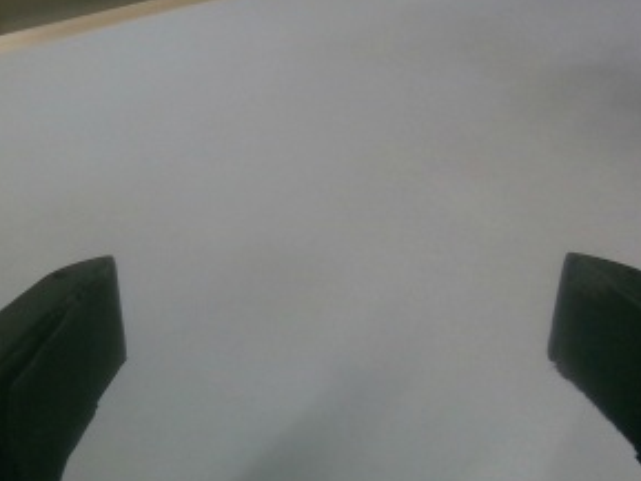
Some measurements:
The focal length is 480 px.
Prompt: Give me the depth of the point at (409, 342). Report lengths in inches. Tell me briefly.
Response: Around 7.1 inches.

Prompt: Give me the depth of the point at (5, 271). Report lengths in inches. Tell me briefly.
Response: Around 7.7 inches.

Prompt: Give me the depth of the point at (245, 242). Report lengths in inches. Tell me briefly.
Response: Around 8.5 inches.

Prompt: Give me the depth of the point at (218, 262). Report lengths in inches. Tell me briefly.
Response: Around 8.1 inches.

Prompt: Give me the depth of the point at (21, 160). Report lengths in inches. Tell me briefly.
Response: Around 10.0 inches.

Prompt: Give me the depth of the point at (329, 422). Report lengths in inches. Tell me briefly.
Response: Around 6.1 inches.

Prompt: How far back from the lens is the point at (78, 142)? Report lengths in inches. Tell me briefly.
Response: Looks like 10.6 inches.

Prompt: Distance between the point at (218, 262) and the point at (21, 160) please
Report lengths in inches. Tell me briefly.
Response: Roughly 5.5 inches.

